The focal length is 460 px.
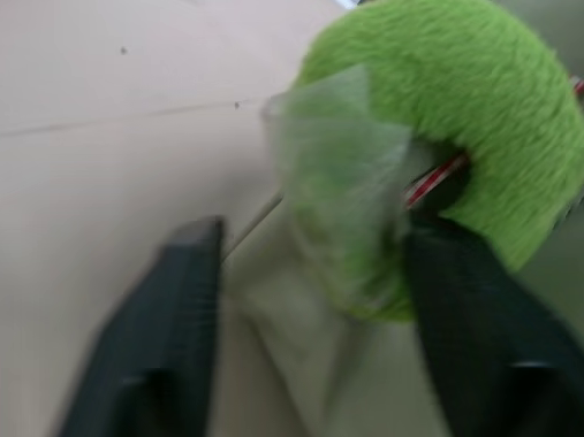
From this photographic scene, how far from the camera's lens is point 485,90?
87 millimetres

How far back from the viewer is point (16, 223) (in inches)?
6.13

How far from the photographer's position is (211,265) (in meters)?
0.085

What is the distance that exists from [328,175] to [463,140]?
0.028 metres

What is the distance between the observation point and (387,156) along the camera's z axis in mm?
94

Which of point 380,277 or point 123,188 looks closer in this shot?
point 380,277

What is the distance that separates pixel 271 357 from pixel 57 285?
0.074 m

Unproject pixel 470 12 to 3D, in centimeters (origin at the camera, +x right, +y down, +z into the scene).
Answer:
(3.5, -4.0, 8.8)

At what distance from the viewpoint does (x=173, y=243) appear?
0.290 feet

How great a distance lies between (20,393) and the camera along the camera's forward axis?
122 mm

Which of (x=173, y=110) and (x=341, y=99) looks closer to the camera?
(x=341, y=99)

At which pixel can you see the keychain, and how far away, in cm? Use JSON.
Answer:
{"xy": [455, 98], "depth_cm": 9.0}

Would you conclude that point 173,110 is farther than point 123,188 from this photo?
Yes

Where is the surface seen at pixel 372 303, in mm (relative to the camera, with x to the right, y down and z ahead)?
(18, 19, 102)

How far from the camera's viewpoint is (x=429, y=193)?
101 millimetres

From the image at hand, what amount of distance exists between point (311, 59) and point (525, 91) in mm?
44

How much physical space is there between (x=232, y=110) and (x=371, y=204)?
203mm

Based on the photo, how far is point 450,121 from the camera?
0.302ft
